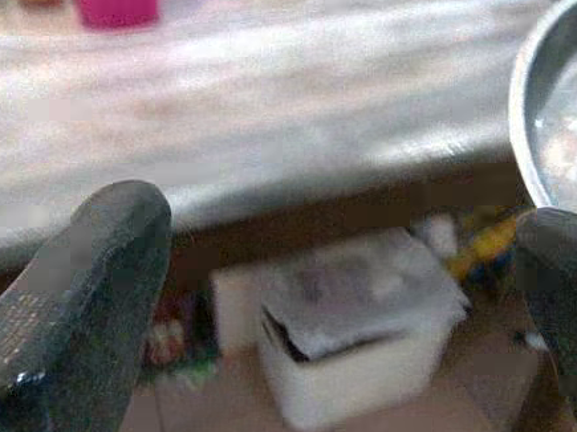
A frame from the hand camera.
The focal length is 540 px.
1. Say the depth of the white box at (349, 335). (Unit: centimetres)
81.0 centimeters.
2. how much further is the spot at pixel (235, 92) than the spot at pixel (131, 314) from the cam
(Unit: centimetres)
30.6 centimeters.
3. Along the viewing direction, how far away is the spot at pixel (74, 260), in centimetres?
7.3 centimeters.
4. How much further from the lens than the spot at pixel (68, 330) is the spot at pixel (315, 294), in centimetres?
77.8 centimeters.
5. Tell me the distance from the viewpoint to the spot at pixel (61, 9). (Unit: centimetres)
53.5 centimeters.
6. Can you tell how far the spot at pixel (451, 53) is from the camera, in centimetres?
45.2 centimeters.
